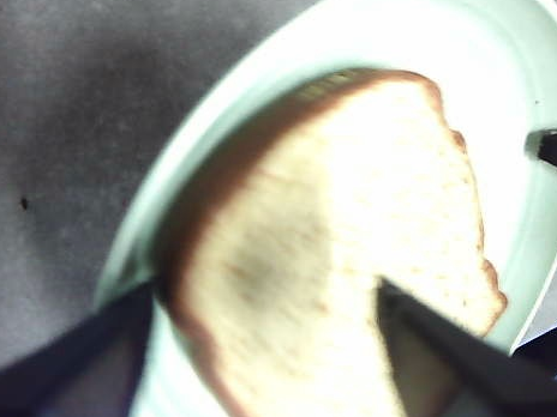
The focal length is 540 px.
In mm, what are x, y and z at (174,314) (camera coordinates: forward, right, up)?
(132, -25, -26)

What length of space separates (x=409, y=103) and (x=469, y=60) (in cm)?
5.4

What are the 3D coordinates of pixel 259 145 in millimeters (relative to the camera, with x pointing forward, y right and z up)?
(139, -5, 16)

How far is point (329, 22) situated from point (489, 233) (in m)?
0.137

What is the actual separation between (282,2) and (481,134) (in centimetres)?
17.4

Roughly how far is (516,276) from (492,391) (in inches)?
7.18

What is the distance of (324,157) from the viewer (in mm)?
144

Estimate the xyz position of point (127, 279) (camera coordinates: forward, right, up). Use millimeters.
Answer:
(122, -34, -16)

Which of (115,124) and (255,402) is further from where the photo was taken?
(115,124)

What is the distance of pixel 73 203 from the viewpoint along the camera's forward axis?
0.826 ft

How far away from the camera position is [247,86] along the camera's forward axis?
5.18 inches

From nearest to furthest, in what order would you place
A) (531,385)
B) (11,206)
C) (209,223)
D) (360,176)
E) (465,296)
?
(531,385)
(209,223)
(360,176)
(465,296)
(11,206)

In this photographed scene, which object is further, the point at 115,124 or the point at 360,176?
the point at 115,124

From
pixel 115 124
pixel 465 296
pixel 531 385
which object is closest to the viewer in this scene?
pixel 531 385

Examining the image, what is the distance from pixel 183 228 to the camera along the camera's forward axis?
13.2cm

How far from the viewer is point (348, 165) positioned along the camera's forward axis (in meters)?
0.149

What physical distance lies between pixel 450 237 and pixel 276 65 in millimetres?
83

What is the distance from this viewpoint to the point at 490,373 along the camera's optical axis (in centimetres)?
8.7

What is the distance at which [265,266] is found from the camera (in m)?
0.138

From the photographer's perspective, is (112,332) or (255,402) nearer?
(112,332)

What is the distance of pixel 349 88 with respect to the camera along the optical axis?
5.97 inches

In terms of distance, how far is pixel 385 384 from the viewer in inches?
6.34

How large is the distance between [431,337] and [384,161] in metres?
0.068
